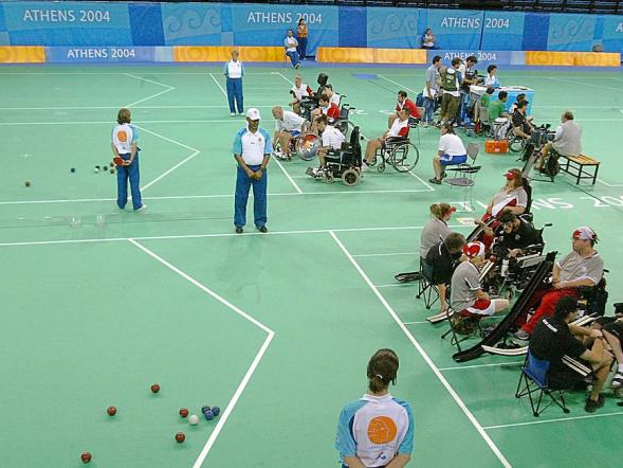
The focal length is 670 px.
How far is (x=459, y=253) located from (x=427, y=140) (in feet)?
33.4

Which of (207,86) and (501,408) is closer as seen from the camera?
(501,408)

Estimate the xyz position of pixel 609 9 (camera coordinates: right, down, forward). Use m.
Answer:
(16.62, -12.52, 36.94)

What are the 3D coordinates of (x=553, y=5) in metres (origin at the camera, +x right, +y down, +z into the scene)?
(13.35, -12.56, 36.61)

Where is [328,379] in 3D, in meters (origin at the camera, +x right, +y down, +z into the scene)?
(0.20, 1.67, 7.70)

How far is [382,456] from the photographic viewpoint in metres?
4.64

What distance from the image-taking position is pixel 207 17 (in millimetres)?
30554

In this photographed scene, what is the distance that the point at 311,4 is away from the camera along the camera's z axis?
106ft

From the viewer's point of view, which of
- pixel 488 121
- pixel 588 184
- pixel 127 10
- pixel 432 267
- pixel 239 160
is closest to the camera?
pixel 432 267

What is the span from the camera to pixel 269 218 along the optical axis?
41.1 ft

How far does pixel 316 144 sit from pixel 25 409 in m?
10.1

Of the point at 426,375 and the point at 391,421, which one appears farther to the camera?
the point at 426,375

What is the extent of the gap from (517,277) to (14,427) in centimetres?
649

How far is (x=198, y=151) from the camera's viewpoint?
16.6m

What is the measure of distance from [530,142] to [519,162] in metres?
0.59

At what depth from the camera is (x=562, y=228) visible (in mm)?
12388

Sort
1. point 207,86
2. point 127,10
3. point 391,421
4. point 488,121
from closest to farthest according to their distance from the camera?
point 391,421
point 488,121
point 207,86
point 127,10

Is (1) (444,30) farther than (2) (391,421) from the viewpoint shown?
Yes

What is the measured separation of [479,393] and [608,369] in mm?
1401

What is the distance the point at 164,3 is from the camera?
30159 mm

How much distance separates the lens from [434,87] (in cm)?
2015

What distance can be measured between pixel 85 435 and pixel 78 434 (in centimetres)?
7

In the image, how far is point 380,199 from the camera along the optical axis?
13.7 metres
